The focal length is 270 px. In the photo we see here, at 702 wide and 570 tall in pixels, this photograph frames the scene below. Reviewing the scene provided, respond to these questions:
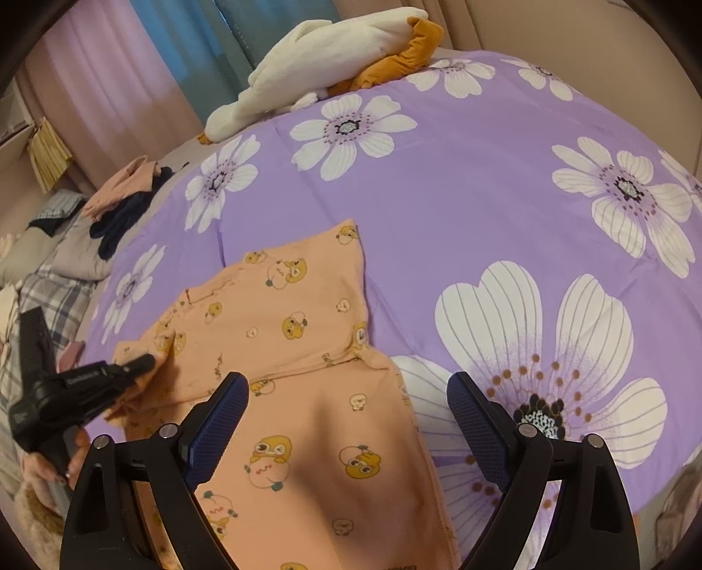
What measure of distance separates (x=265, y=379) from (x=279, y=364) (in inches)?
0.70

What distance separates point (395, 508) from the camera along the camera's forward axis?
0.392 ft

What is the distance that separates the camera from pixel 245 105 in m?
0.577

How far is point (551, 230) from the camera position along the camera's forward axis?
0.195 metres

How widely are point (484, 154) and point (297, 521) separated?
1.405 ft

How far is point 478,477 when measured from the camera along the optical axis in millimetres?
120

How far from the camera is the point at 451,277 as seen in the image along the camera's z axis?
0.208 meters

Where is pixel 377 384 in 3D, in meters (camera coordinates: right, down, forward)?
(0.018, 0.056, 0.174)

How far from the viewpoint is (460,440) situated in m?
0.138

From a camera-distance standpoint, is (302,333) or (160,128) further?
(160,128)

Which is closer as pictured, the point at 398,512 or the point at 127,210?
the point at 398,512

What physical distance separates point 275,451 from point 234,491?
0.053 meters

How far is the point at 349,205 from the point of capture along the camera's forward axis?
0.312 m

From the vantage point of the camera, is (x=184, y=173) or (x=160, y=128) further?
(x=160, y=128)

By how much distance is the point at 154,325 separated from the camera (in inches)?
12.89

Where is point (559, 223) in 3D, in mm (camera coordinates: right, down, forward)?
(201, -75, 195)

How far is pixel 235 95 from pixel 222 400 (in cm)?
139.1
